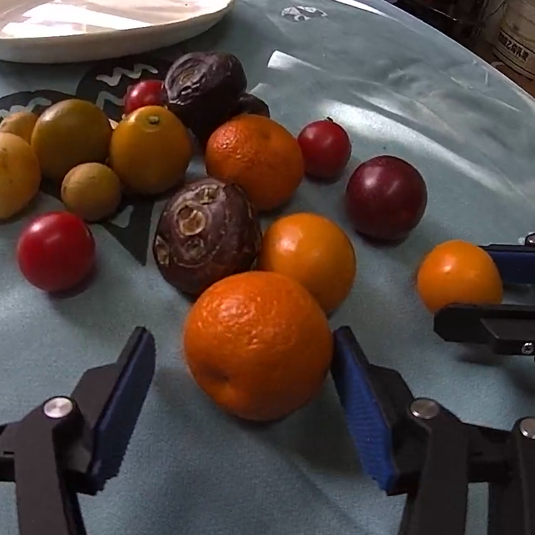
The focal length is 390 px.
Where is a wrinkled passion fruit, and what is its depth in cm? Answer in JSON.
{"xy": [208, 235], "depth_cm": 12.8}
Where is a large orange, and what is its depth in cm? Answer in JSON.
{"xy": [258, 344], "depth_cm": 9.5}
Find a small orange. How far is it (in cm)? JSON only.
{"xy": [459, 276], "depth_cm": 13.1}
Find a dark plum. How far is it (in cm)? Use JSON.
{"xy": [384, 197], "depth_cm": 15.8}
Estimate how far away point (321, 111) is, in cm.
23.5
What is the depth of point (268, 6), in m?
0.344
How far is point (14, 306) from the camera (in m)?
0.128
